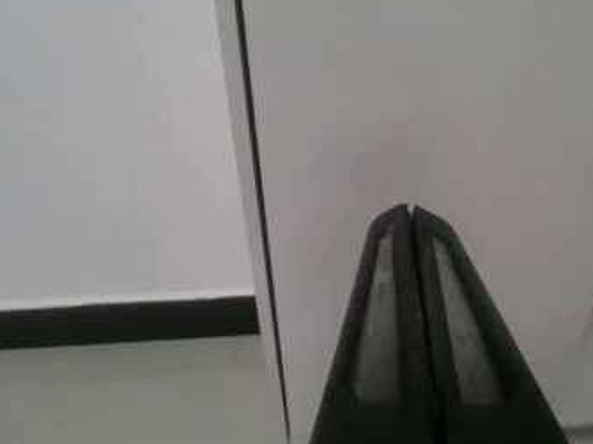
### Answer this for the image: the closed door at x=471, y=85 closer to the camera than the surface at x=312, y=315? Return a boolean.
true

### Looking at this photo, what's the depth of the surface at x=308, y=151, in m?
about 0.309 metres

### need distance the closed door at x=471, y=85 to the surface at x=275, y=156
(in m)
about 0.107 metres

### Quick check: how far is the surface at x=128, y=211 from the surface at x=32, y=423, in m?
about 0.279 metres

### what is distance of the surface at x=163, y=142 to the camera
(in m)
about 0.615 metres

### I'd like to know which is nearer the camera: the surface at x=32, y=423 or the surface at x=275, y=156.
the surface at x=275, y=156

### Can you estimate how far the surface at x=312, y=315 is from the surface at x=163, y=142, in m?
about 0.307 metres

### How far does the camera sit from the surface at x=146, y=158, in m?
about 0.627 metres

